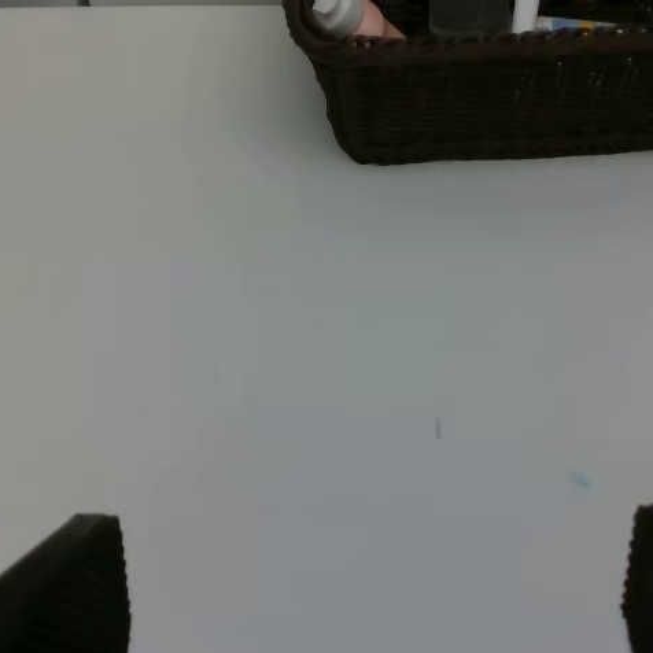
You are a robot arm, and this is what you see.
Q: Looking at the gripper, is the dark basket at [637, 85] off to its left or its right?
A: right
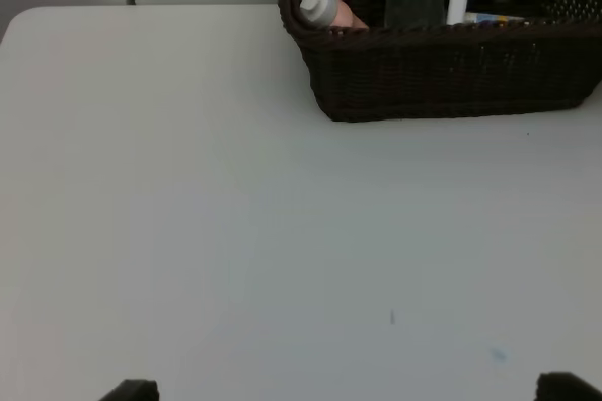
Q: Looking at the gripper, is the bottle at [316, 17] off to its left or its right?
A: left
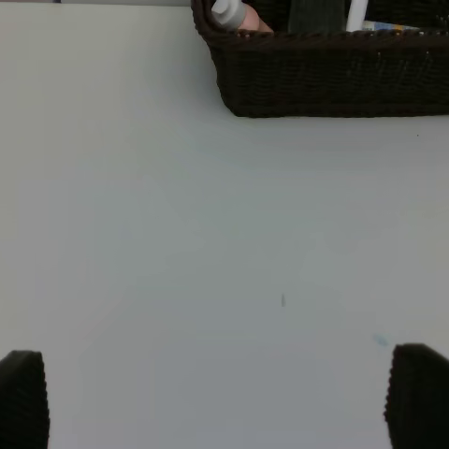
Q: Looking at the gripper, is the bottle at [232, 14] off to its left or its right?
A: right
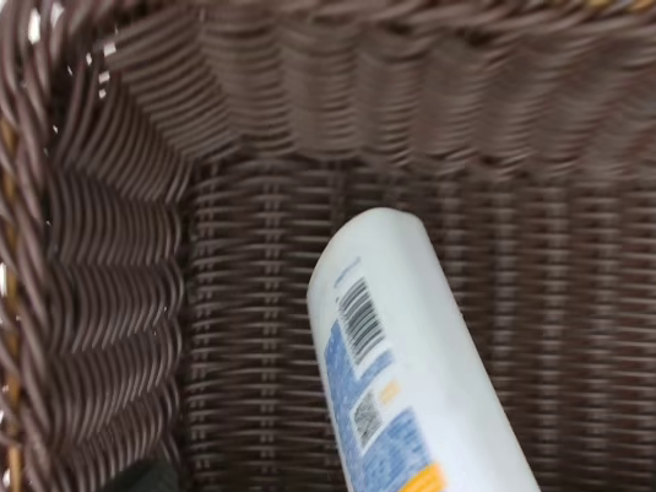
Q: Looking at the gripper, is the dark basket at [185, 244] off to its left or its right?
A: left
